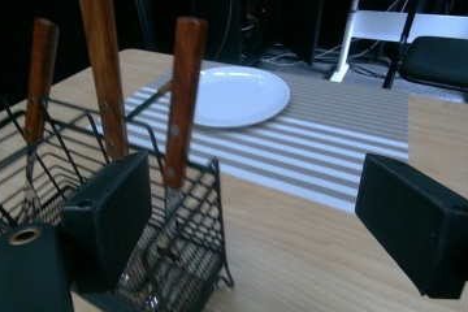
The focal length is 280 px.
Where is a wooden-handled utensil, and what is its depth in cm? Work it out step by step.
Pixel: (109, 81)
Endpoints: (95, 79), (119, 75)
Apparent size = sqrt((119 - 95)^2 + (79 - 75)^2) = 24 px
Actual size ≈ 1.4 cm
Distance from the camera = focal length * actual size / apparent size = 280 * 1.4 / 24 = 16.3 cm
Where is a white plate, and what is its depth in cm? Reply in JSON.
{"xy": [242, 92], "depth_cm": 49.9}
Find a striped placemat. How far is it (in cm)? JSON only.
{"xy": [298, 152], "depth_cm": 37.5}
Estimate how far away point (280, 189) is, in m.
0.33
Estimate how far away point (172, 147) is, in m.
0.17
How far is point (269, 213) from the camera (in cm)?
30.4
